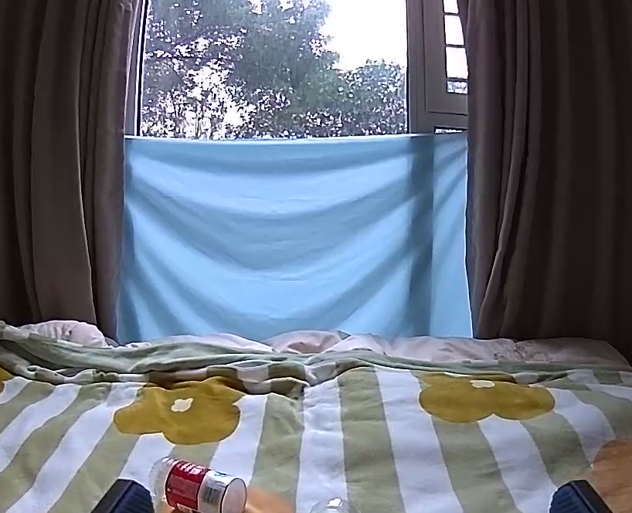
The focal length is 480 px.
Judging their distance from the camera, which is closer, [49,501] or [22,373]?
[49,501]

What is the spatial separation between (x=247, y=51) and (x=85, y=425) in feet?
3.864

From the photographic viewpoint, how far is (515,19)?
1.125 meters

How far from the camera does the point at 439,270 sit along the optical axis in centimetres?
141.9

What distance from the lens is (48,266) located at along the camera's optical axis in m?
1.198

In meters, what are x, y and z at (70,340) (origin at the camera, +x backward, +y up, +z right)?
(-1.027, -0.176, -0.596)

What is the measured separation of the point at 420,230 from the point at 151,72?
1008mm

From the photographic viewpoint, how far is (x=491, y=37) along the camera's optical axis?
1162 millimetres

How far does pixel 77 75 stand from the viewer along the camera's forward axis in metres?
1.153

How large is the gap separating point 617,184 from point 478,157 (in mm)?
440

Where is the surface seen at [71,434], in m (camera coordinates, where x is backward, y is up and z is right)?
(-0.705, -0.287, -0.433)

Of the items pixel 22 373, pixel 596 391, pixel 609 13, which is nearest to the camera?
pixel 596 391

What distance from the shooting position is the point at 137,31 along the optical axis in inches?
51.57

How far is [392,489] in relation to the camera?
58.1 centimetres

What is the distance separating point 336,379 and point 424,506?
1.286 feet

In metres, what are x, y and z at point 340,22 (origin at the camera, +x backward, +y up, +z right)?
(-1.398, 0.764, 0.064)

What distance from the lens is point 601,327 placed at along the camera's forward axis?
1239 millimetres

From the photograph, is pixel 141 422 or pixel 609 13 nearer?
pixel 141 422

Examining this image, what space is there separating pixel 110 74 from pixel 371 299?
1.027 meters

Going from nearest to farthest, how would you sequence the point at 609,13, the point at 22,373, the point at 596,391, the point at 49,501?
the point at 49,501, the point at 596,391, the point at 22,373, the point at 609,13

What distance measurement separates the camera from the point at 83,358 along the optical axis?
38.07 inches

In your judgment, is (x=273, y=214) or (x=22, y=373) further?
(x=273, y=214)

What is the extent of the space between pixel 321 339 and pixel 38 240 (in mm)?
847
